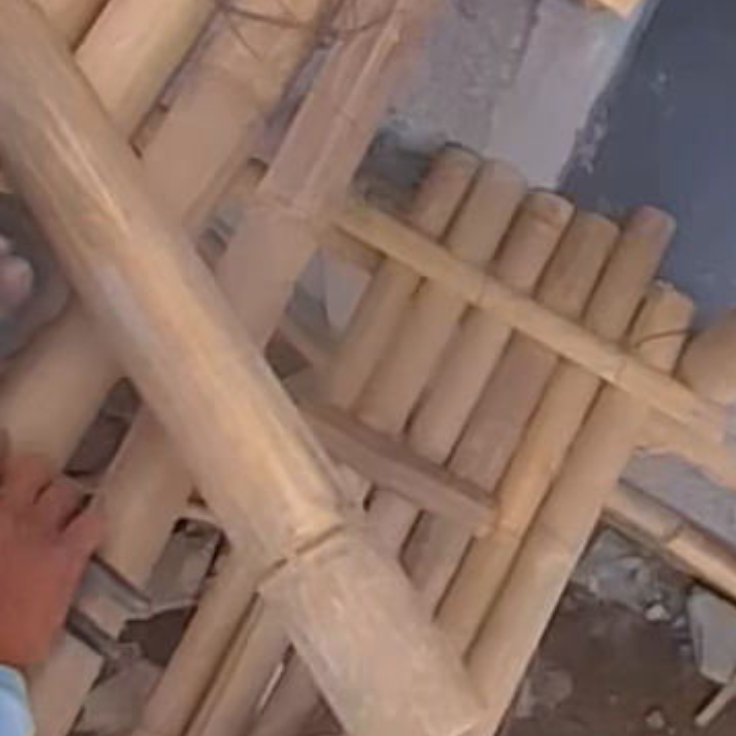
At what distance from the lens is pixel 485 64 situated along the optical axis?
1.234 m

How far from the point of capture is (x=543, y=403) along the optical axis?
4.613ft

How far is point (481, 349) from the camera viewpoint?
1.420m

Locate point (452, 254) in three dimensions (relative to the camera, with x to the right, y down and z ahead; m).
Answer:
(0.100, -0.135, 1.434)

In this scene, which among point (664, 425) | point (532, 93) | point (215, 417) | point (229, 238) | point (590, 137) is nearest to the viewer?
point (215, 417)

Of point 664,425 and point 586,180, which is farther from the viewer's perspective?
point 586,180

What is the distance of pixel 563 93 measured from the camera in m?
1.202

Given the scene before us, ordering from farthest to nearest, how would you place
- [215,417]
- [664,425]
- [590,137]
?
[590,137] > [664,425] > [215,417]

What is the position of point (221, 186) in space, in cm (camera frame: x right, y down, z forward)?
(-9.5, -11.8, 77.6)

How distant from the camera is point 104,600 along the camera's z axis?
26.85 inches

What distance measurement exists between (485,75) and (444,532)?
1.649 feet

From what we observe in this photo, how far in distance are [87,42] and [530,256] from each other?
2.494 feet

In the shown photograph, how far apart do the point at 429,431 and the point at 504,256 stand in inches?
8.92

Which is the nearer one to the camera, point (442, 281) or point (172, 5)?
point (172, 5)

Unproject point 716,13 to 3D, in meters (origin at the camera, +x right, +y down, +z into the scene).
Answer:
(0.463, -0.472, 1.611)

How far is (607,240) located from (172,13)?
2.592ft

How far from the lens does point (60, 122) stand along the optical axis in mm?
680

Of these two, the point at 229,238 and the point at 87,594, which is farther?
the point at 229,238

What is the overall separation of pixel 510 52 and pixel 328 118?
0.454 metres

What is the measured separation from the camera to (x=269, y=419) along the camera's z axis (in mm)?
628

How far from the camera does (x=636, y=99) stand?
1.621 metres

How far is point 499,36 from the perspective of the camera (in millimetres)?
1162

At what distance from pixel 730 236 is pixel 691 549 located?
59.0 centimetres
